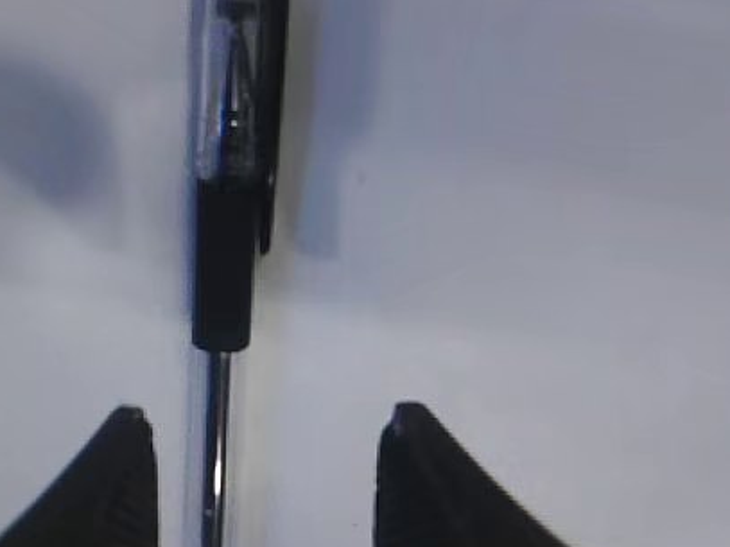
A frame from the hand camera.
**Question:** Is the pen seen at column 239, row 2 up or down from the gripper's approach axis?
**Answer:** up

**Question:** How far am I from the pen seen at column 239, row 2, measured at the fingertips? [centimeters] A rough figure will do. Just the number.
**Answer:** 7

